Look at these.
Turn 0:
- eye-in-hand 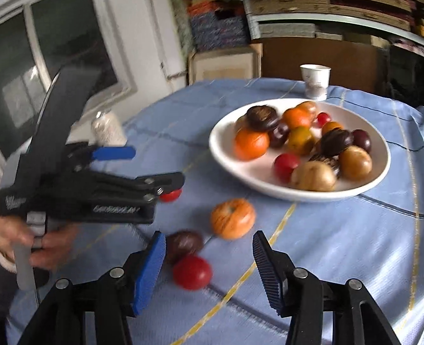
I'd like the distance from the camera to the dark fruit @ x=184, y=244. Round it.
The depth is 15 cm.
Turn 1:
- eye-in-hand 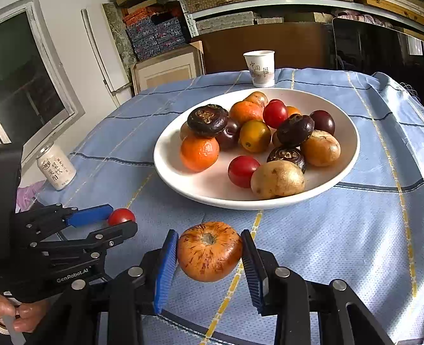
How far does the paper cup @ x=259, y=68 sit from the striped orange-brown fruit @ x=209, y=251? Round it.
Approximately 41 cm.
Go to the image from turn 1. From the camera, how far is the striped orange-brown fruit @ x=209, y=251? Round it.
Maybe 11 cm.
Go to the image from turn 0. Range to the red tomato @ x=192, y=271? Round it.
Approximately 14 cm.
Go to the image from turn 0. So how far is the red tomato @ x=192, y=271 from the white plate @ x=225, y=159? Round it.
They're about 13 cm apart.
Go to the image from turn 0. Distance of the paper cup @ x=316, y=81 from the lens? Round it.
Estimated at 38 cm.
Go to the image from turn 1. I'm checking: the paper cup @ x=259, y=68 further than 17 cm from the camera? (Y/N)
Y
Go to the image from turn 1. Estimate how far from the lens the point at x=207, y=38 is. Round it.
That's 111 cm.
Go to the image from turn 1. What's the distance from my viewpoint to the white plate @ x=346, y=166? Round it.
Somewhere near 15 cm.
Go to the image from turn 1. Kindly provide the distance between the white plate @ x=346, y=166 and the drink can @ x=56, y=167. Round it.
Close to 45 cm.
